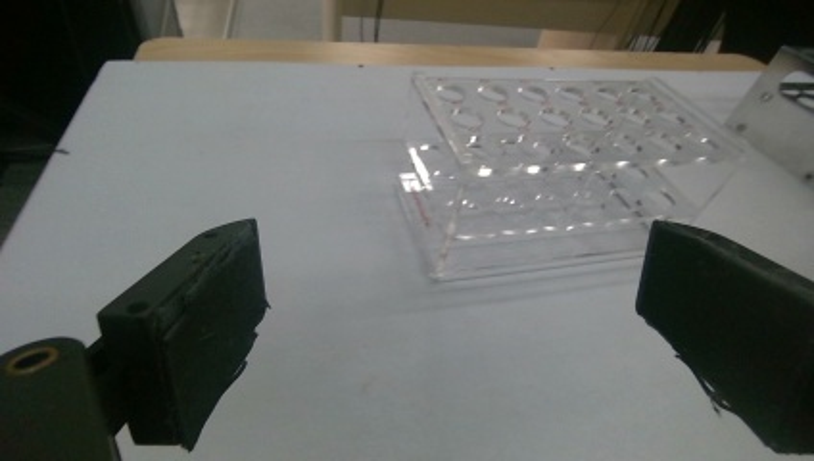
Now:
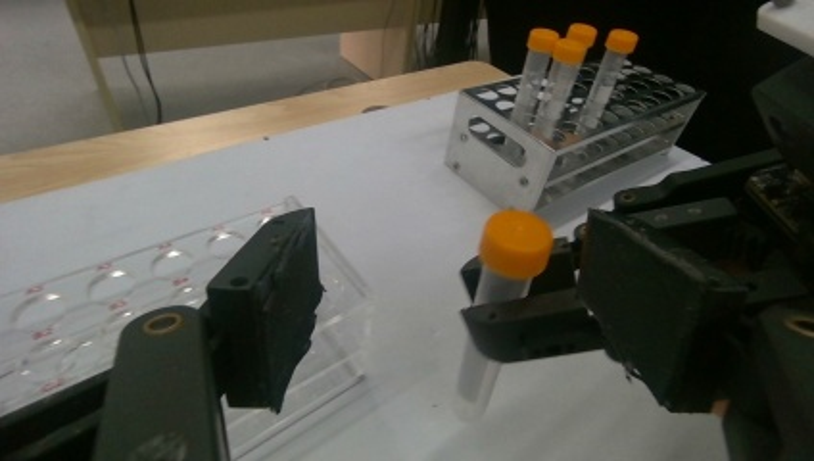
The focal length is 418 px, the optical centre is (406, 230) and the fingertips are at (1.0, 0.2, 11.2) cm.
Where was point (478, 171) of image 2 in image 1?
[774, 133]
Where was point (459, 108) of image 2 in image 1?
[774, 64]
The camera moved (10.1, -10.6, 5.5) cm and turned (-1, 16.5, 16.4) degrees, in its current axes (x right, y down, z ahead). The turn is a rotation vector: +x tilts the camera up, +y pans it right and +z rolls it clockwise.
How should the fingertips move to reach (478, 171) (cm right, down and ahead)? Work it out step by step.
In image 1: (774, 133)
Lens distortion: small
With the camera's turn undone = (774, 133) rotated by (1, -16.5, -16.4) degrees = (568, 73)
Disparity in y = 73 − 171 = -98 px
Pixels from centre = 73 − 230 = -157 px
Depth = (focal length × move down − pixels from centre × move ahead) ÷ disparity = (418 × (-10.6) − (-157) × 5.5) ÷ (-98) = (-4430.8 − (-863.5)) ÷ (-98) = -3567.3 ÷ (-98) = 36.4 cm
Right of the camera = (x − centre x) × depth ÷ focal length = (478 − 406) × 36.4 ÷ 418 = 6.3 cm
Down from the camera = (y − centre y) × depth ÷ focal length = (171 − 230) × 36.4 ÷ 418 = -5.1 cm
Offset = (right, down, depth) − fingertips = (6.3, -5.1, 36.4) − (1.0, 0.2, 11.2) = (5.3, -5.3, 25.2) cm
Between the fingers? no
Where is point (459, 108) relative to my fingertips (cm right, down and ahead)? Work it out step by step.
In image 1: (774, 64)
Lens distortion: small
With the camera's turn undone = (774, 64) rotated by (1, -16.5, -16.4) degrees = (554, 16)
Disparity in x = 554 − 459 = 95 px
Pixels from centre = 554 − 406 = 148 px
Depth = (focal length × move right − pixels from centre × move ahead) ÷ disparity = (418 × 10.1 − 148 × 5.5) ÷ 95 = (4221.8 − 814) ÷ 95 = 3407.8 ÷ 95 = 35.9 cm
Right of the camera = (x − centre x) × depth ÷ focal length = (459 − 406) × 35.9 ÷ 418 = 4.6 cm
Down from the camera = (y − centre y) × depth ÷ focal length = (108 − 230) × 35.9 ÷ 418 = -10.5 cm
Offset = (right, down, depth) − fingertips = (4.6, -10.5, 35.9) − (1.0, 0.2, 11.2) = (3.6, -10.7, 24.7) cm
Between the fingers? no
